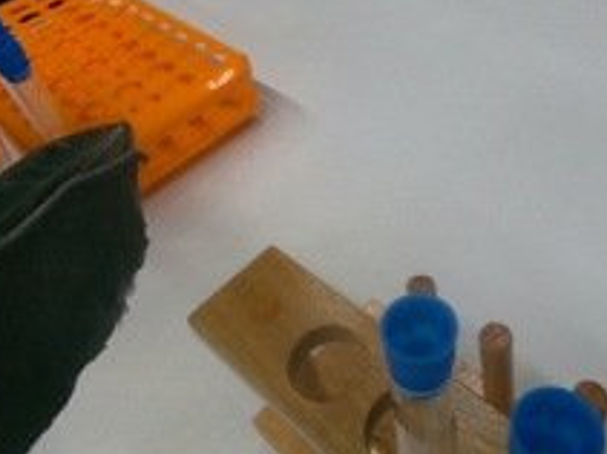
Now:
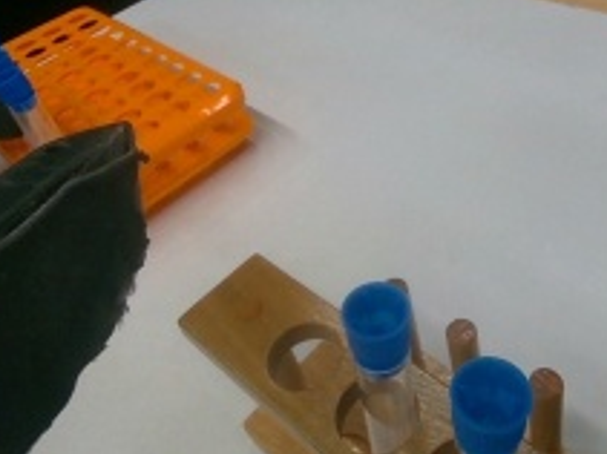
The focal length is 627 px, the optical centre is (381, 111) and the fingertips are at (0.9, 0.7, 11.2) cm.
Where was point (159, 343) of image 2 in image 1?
[161, 331]
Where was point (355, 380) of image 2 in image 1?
[387, 393]
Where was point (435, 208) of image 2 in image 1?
[453, 193]
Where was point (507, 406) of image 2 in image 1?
[573, 443]
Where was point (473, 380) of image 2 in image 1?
[532, 411]
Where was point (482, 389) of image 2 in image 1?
[542, 419]
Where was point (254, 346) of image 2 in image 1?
[272, 350]
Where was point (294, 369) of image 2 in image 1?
[315, 375]
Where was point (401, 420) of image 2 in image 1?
[437, 439]
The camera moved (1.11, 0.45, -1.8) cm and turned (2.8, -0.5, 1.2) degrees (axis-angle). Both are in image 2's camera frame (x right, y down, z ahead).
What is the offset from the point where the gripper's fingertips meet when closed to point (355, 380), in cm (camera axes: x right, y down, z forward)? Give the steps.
Match in image 1: (387, 393)
Lens distortion: small
With the camera's turn undone = (387, 393) rotated by (-2.8, 0.5, -1.2) degrees = (399, 430)
Parallax in y = 430 - 380 = 50 px
Pixels from centre = 430 - 111 = 319 px
Depth = (focal length * move down - pixels from centre * move ahead) / parallax = (627 * 0.45 - 319 * (-1.8)) / 50 = (282.15 - (-574.2)) / 50 = 856.35 / 50 = 17.1 cm
Right of the camera = (x - centre x) * depth / focal length = (355 - 381) * 17.1 / 627 = -0.7 cm
Down from the camera = (y - centre y) * depth / focal length = (380 - 111) * 17.1 / 627 = 7.3 cm
Offset = (right, down, depth) - fingertips = (-0.7, 7.3, 17.1) - (0.9, 0.7, 11.2) = (-1.6, 6.6, 5.9) cm
Is that point where the fingertips would close? no
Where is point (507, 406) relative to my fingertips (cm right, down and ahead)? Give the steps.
Match in image 1: (573, 443)
Lens distortion: small
With the camera's turn undone = (573, 443) rotated by (-2.8, 0.5, -1.2) degrees = (592, 480)
Parallax in x = 592 - 507 = 85 px
Pixels from centre = 592 - 381 = 211 px
Depth = (focal length * move right - pixels from centre * move ahead) / parallax = (627 * 1.11 - 211 * (-1.8)) / 85 = (695.97 - (-379.8)) / 85 = 1075.77 / 85 = 12.7 cm
Right of the camera = (x - centre x) * depth / focal length = (507 - 381) * 12.7 / 627 = 2.6 cm
Down from the camera = (y - centre y) * depth / focal length = (406 - 111) * 12.7 / 627 = 6.0 cm
Offset = (right, down, depth) - fingertips = (2.6, 6.0, 12.7) - (0.9, 0.7, 11.2) = (1.7, 5.3, 1.5) cm
Is that point where the fingertips would close? no
